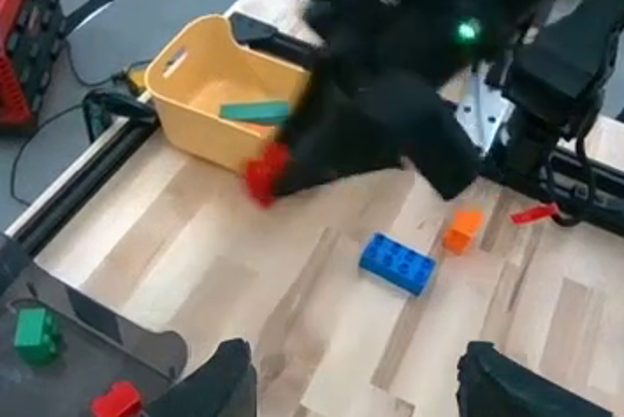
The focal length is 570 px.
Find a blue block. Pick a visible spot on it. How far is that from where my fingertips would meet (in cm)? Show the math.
Where the fingertips would meet: pixel (360, 367), depth: about 11.0 cm
Blue block: pixel (405, 268), depth: about 52.6 cm
Ahead = object depth - fingertip depth = 52.6 - 11.0 = 41.6 cm
Right of the fingertips: about 8.0 cm
Down from the fingertips: about -1.9 cm
Straight-line distance = sqrt(ahead^2 + right^2 + down^2) = sqrt(41.6^2 + 8.0^2 + (-1.9)^2) = 42.4 cm
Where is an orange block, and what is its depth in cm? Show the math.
Pixel: (468, 217)
Opposite edges: (451, 252), (473, 209)
Size in pixels = sqrt((473 - 451)^2 + (252 - 209)^2) = 48 px
Actual size: about 4.7 cm
Distance = focal length * actual size / size in pixels = 570 * 4.7 / 48 = 55.8 cm
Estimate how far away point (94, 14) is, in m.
2.03
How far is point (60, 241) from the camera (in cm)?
52.7
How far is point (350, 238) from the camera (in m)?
0.56
